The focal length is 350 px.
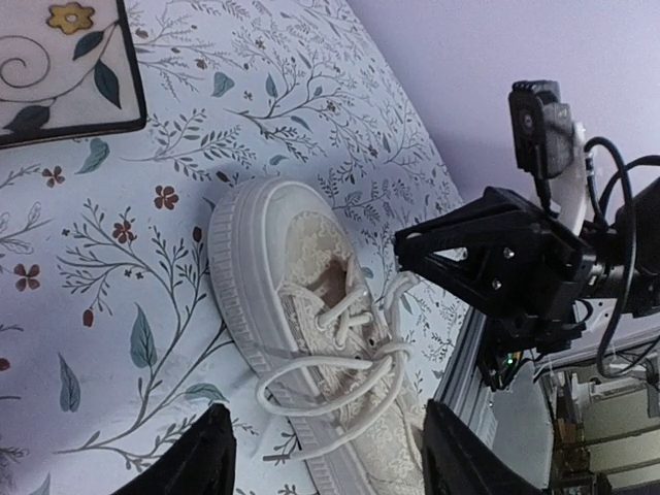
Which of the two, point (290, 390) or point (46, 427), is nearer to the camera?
point (46, 427)

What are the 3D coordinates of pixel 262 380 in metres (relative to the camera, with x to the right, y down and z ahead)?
(-0.037, 0.078, 0.188)

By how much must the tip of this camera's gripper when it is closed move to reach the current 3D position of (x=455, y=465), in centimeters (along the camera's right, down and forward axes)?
(3.0, 0.0, -2.7)

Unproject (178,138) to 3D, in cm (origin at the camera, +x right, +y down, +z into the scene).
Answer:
(-9.7, -6.9, 21.1)

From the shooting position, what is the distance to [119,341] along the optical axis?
0.478 feet

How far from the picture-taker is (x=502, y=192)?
0.725 feet

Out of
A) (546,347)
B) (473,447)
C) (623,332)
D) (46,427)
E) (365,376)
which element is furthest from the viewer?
(623,332)

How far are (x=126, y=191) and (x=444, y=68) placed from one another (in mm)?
609

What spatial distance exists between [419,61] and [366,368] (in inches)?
24.07

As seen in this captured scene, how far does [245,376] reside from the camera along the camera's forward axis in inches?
7.56

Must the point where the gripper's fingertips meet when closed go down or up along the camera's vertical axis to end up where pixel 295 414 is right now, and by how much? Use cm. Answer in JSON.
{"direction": "down", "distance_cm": 4.3}

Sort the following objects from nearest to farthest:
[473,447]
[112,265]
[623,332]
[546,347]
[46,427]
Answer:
[473,447], [46,427], [112,265], [546,347], [623,332]

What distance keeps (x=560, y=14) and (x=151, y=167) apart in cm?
68.2

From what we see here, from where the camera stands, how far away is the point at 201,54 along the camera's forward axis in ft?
0.821

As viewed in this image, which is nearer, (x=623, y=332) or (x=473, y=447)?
(x=473, y=447)

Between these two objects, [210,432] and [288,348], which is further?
[288,348]

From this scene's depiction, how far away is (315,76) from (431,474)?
390 millimetres

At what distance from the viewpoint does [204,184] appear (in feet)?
0.711

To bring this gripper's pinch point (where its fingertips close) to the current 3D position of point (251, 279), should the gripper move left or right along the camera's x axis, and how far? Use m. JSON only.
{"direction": "left", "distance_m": 0.039}

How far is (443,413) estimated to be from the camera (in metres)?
0.082

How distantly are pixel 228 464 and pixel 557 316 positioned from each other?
0.182 meters

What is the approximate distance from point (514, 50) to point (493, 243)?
54.1 centimetres

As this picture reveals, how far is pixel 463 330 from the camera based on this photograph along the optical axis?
438mm

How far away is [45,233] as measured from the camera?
133 millimetres

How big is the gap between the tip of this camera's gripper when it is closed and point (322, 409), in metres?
0.083

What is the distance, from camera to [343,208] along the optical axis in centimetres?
32.3

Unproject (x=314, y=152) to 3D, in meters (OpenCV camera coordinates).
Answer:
(-0.012, -0.084, 0.319)
